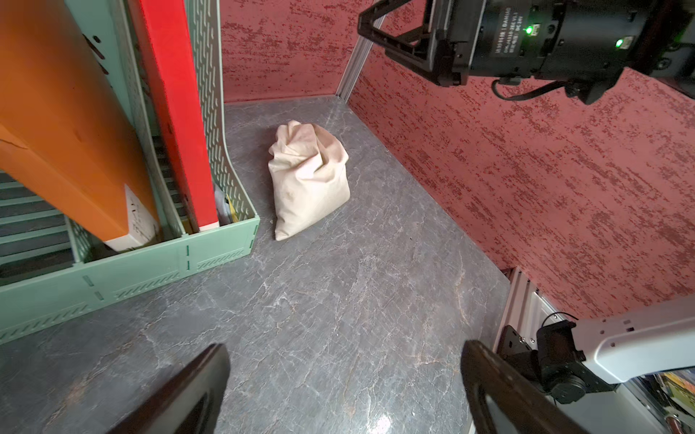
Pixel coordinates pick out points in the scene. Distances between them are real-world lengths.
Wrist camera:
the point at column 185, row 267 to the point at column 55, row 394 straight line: 0.14 m
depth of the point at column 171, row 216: 0.30 m
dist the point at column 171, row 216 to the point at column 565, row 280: 0.86 m
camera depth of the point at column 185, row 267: 0.30 m
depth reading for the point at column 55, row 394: 0.22 m
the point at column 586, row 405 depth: 0.51 m
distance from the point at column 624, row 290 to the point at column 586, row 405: 0.25 m
